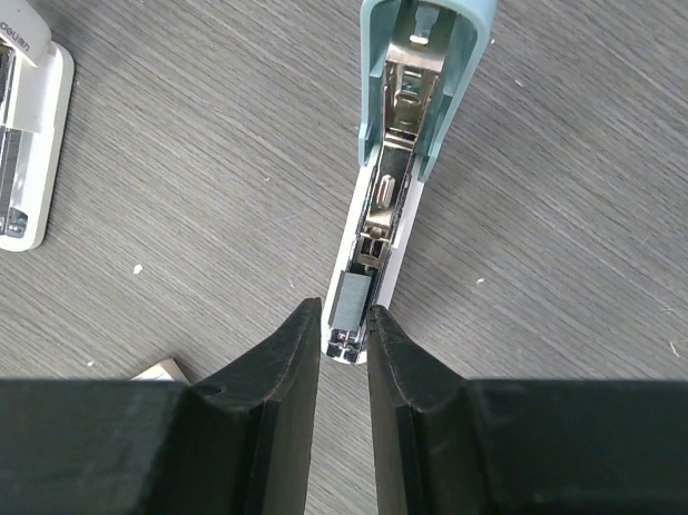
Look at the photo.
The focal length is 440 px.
Prompt: Looking at this photo, what's the depth of point (x=208, y=337)?
Response: 22.7 centimetres

Prompt: Estimate how far from the lens point (x=77, y=369) is.
Response: 24.0 centimetres

Prompt: Camera distance of point (x=428, y=17)?
Response: 10.0 centimetres

Prompt: Point (x=635, y=271) closer than point (x=620, y=461)? Return a boolean.
Response: False

Prompt: Give me the depth of point (x=117, y=83).
Response: 21.4 centimetres

Prompt: What's the distance from my viewpoint to point (x=91, y=182)?
Response: 22.3 centimetres

